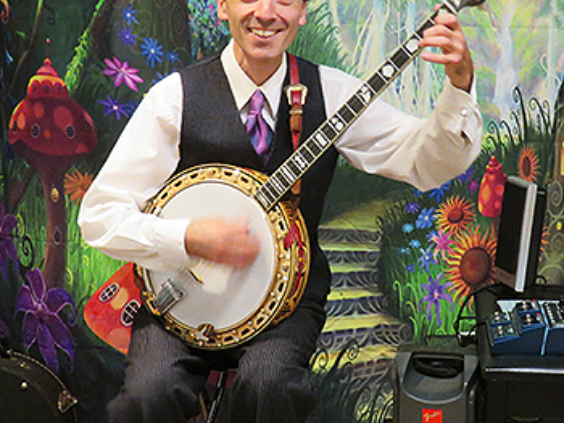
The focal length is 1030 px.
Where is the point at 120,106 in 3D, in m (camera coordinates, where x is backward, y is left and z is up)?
(-3.32, 0.52, 0.33)

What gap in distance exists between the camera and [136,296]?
3.41 metres

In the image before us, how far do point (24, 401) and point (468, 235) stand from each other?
4.77 ft

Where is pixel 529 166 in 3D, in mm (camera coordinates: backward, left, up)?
(-3227, -782, 143)

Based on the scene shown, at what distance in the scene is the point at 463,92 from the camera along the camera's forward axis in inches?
96.3

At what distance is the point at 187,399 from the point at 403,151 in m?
0.85

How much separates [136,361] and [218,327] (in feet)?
0.69

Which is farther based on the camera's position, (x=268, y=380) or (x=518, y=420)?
(x=518, y=420)

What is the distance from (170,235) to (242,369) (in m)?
0.36

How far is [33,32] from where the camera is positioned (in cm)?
332

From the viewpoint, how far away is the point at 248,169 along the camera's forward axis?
2.51 metres

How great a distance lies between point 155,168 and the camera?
8.47 feet

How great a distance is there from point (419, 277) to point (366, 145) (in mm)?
717

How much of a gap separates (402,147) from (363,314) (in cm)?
83

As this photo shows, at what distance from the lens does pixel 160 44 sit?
327 cm

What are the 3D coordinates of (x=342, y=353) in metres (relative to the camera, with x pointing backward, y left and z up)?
(-3.37, -0.20, -0.47)

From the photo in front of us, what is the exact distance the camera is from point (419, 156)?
262cm

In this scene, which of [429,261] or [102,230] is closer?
[102,230]

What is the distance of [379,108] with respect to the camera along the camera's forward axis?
2.74 metres

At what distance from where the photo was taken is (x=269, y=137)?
260 cm

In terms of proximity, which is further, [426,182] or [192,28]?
[192,28]
